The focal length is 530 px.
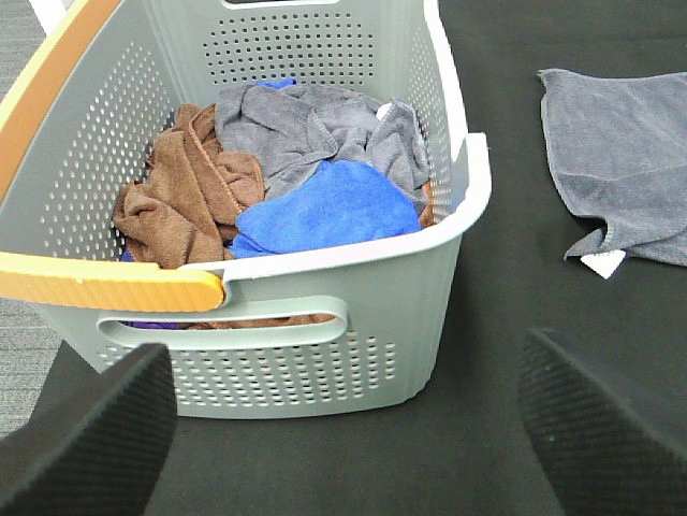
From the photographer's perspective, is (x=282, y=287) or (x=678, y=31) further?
(x=678, y=31)

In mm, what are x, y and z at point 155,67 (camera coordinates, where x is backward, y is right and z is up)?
(-496, -173, 155)

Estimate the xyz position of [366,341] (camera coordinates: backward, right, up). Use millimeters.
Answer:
(-284, 13, -57)

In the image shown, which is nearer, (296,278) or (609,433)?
(609,433)

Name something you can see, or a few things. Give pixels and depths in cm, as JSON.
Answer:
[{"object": "brown cloth", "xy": [184, 198], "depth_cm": 42.3}, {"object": "grey cloth", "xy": [312, 129], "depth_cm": 48.2}, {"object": "blue cloth", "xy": [327, 205], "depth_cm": 41.3}]

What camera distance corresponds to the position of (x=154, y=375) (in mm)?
108

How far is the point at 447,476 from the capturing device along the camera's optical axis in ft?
1.107

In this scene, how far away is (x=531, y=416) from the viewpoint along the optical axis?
0.115 m

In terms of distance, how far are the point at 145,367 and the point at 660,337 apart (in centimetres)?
39.9

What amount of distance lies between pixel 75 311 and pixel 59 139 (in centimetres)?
14.8

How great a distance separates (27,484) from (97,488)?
0.067 feet

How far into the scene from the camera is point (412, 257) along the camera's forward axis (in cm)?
22.8

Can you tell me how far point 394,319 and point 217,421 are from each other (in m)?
0.173

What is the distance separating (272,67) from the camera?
55.3 centimetres

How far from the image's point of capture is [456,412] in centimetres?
36.4

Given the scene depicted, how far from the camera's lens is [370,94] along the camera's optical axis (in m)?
0.567

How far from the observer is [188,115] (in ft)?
1.632

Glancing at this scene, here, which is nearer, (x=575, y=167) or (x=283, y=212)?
(x=283, y=212)
